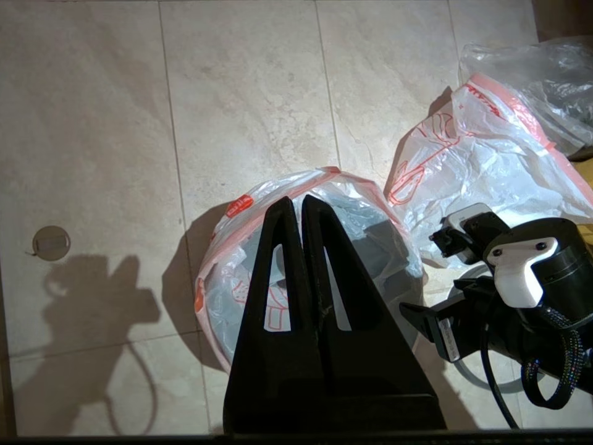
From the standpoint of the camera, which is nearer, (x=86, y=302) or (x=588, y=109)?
(x=86, y=302)

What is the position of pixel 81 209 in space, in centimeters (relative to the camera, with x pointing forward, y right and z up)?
(66.6, -37.6, 2.3)

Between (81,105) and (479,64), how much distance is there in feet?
2.702

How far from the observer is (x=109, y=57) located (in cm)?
71.8

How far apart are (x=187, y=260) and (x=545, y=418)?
801 millimetres

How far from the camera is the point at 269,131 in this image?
79.2 cm

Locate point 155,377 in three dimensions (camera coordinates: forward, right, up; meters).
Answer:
(0.656, -0.241, -0.262)

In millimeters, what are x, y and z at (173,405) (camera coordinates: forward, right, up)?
(657, -209, -309)

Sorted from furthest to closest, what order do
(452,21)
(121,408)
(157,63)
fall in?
(452,21) > (157,63) > (121,408)

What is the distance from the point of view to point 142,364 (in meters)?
0.653

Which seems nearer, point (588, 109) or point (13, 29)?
point (13, 29)

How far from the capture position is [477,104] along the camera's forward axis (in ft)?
2.552

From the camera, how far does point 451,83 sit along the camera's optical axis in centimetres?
91.0

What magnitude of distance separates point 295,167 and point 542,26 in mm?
691

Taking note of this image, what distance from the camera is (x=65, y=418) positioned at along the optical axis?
0.606 metres

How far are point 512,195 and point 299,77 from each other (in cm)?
45.3

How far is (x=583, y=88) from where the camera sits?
804 millimetres

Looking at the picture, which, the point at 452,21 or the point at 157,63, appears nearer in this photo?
the point at 157,63

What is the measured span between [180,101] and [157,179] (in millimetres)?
158

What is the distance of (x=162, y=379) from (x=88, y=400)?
0.395 feet

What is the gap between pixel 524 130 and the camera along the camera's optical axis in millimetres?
738

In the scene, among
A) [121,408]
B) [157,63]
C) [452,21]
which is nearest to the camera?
[121,408]

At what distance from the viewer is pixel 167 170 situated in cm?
72.2
